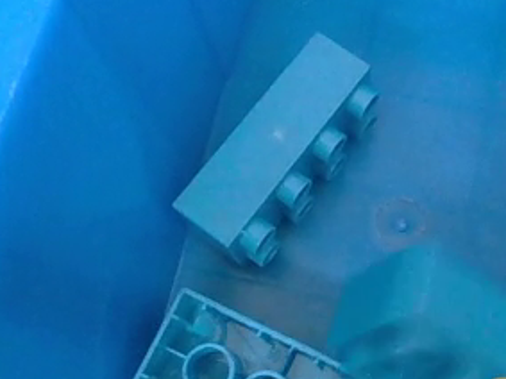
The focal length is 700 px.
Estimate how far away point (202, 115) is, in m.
0.20
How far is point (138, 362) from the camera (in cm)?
18.5
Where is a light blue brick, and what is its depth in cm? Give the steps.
Position in the image: (288, 143)
Edges: (214, 240), (362, 63)
Size in the image = √((362 − 214)² + (240 − 63)²) = 231 px
Real size ≈ 6.3 cm
Distance from the camera = focal length × real size / size in the image = 700 × 6.3 / 231 = 19.1 cm
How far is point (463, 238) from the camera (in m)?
0.21
